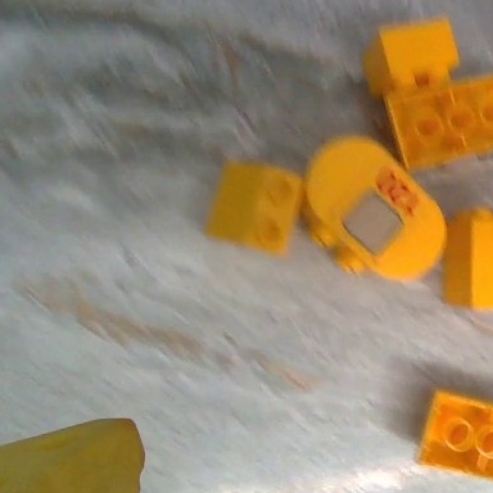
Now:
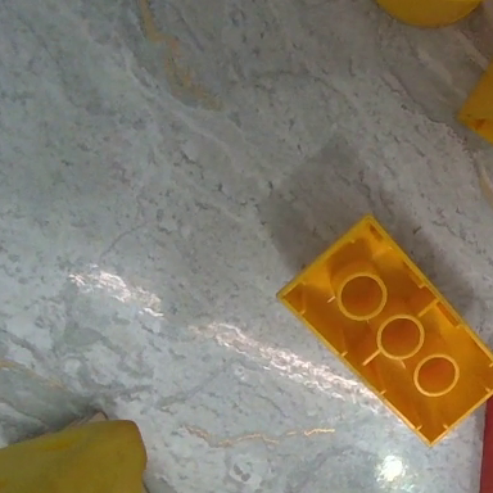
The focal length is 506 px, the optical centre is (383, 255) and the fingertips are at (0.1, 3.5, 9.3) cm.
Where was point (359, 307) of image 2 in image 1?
[460, 441]
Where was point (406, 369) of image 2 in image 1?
out of view
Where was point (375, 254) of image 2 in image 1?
[454, 408]
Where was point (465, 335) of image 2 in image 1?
out of view
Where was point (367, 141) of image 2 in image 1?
[407, 347]
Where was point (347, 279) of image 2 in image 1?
[446, 431]
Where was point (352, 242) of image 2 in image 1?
[438, 410]
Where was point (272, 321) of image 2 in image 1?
[416, 477]
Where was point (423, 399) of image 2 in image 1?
out of view
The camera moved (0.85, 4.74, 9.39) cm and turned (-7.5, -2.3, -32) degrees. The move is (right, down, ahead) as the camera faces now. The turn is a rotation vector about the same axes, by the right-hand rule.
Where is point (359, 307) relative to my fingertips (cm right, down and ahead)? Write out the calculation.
Same point in image 1: (460, 441)
Lens distortion: small
With the camera's turn undone = (460, 441) rotated by (7.5, 2.3, 32) degrees = (388, 390)
Disparity in y = 390 - 307 = 83 px
Pixels from centre = 390 - 255 = 135 px
Depth = (focal length × move down - pixels from centre × move ahead) / disparity = (506 × 4.74 - 135 × 9.39) / 83 = (2398.44 - 1267.65) / 83 = 1130.79 / 83 = 13.6 cm
Right of the camera = (x - centre x) × depth / focal length = (359 - 383) × 13.6 / 506 = -0.6 cm
Down from the camera = (y - centre y) × depth / focal length = (307 - 255) × 13.6 / 506 = 1.4 cm
Offset = (right, down, depth) - fingertips = (-0.6, 1.4, 13.6) - (0.1, 3.5, 9.3) = (-0.7, -2.1, 4.3) cm
Would the fingertips close on that exact spot? no
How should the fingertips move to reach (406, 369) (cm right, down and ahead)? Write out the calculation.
Same point in image 1: out of view, so can't triangulate
Depth by eye ≈ 14.8 cm
Right of the camera = (x - centre x) × depth / focal length = (406 - 383) × 14.8 / 506 = 0.7 cm
Down from the camera = (y - centre y) × depth / focal length = (369 - 255) × 14.8 / 506 = 3.3 cm
Offset = (right, down, depth) - fingertips = (0.7, 3.3, 14.8) - (0.1, 3.5, 9.3) = (0.6, -0.2, 5.5) cm
Would the fingertips close on that exact spot? no
